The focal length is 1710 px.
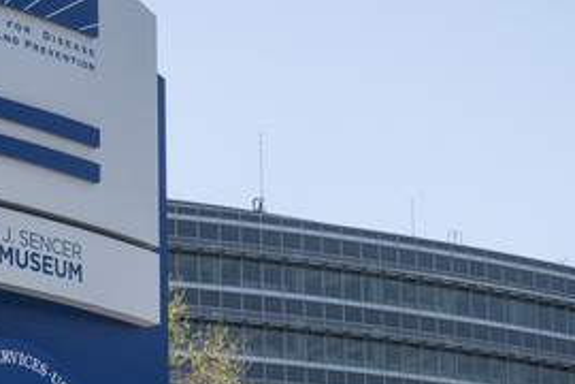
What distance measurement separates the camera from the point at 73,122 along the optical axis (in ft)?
71.4

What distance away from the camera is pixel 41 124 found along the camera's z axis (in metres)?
21.2

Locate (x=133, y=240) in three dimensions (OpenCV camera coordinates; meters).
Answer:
(-2.04, 0.63, 22.58)

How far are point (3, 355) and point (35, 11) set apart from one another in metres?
4.64

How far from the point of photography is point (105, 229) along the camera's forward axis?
72.3 feet

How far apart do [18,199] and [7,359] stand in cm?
206

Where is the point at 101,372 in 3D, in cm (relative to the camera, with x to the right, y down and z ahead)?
(-237, 229, 2167)

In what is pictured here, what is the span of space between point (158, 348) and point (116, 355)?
89 cm

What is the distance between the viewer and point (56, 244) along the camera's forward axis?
2119 centimetres

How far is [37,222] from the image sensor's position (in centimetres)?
2093

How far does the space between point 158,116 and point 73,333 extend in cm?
383

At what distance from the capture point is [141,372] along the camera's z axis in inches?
878

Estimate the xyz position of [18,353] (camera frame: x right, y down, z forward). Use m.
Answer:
(-3.18, 1.90, 20.02)

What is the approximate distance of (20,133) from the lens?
69.1 feet

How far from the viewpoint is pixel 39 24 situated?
71.6 ft

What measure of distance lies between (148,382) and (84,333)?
4.07 ft

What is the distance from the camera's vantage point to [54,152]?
69.9 feet
